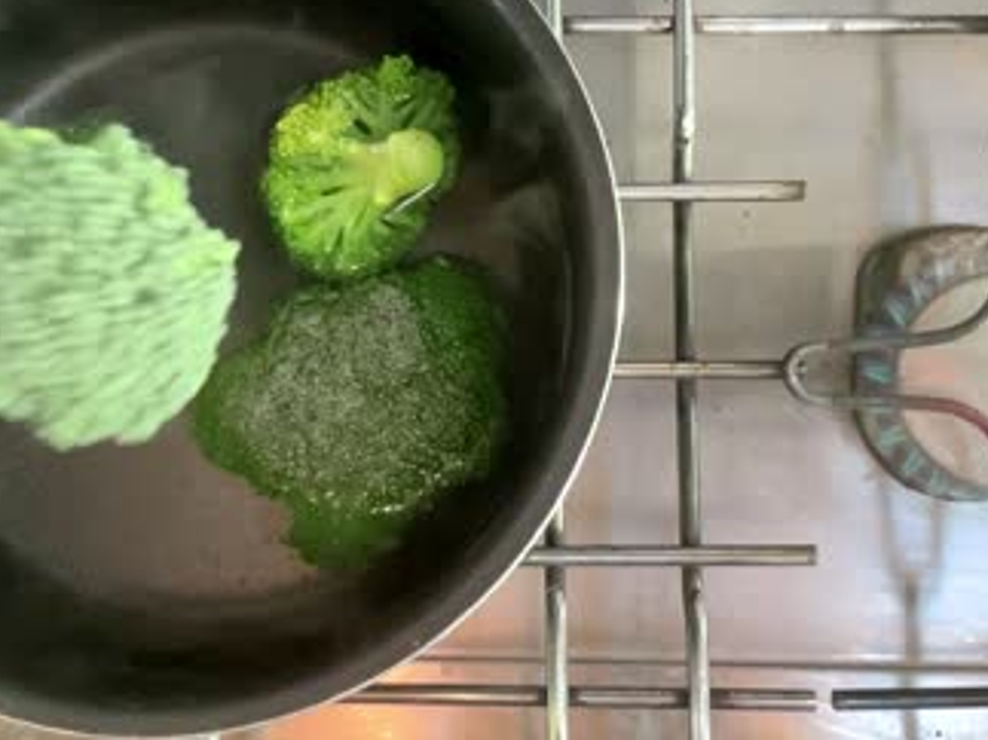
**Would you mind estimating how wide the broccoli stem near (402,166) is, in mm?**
~15 millimetres.

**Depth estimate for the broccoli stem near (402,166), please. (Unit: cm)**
~52.7 centimetres.

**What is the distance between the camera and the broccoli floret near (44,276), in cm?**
~51.4 centimetres.

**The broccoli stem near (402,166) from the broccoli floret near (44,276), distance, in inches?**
~3.4 inches.

